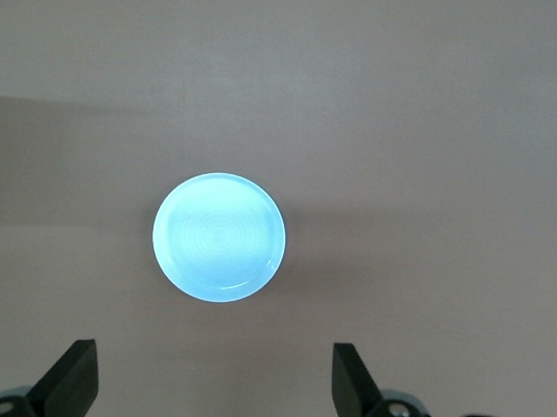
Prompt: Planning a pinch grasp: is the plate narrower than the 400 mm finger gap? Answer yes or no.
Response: yes

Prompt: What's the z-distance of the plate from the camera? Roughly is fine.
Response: 576 mm

